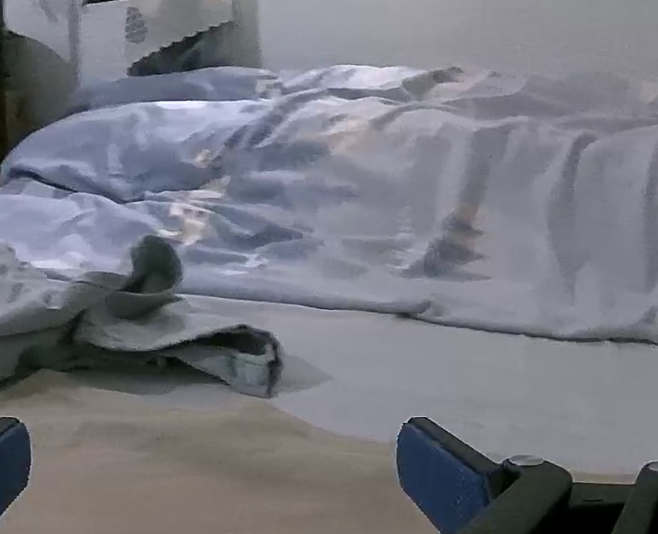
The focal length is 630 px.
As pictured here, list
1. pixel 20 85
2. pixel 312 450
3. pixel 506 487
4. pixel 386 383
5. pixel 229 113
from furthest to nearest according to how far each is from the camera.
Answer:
pixel 20 85, pixel 229 113, pixel 386 383, pixel 312 450, pixel 506 487

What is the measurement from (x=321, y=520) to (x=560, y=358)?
0.331 metres

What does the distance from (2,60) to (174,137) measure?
75.2cm

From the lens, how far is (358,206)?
0.875m

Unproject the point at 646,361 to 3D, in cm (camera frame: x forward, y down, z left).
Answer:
(55.9, 8.8, -31.0)

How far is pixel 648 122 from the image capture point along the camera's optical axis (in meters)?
0.943

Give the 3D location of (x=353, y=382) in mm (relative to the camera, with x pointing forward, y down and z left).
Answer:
(499, 90, -21)

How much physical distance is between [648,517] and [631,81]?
1.196m

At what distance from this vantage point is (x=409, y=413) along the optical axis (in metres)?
0.454

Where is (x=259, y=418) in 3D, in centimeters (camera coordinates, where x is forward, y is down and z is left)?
(40.1, 9.7, 4.3)

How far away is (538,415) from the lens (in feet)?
1.490

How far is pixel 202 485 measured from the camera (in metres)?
0.334

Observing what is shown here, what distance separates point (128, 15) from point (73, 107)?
0.255 meters

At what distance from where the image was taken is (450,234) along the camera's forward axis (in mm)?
808

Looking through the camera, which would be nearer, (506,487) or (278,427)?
(506,487)

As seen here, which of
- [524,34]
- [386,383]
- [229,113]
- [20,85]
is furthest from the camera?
[20,85]

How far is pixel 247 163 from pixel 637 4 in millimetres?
920

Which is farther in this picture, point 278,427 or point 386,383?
point 386,383

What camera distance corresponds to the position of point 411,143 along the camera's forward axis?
36.52 inches

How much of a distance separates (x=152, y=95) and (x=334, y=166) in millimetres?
602

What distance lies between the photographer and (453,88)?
1.146 m

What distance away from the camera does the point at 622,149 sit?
0.869 metres
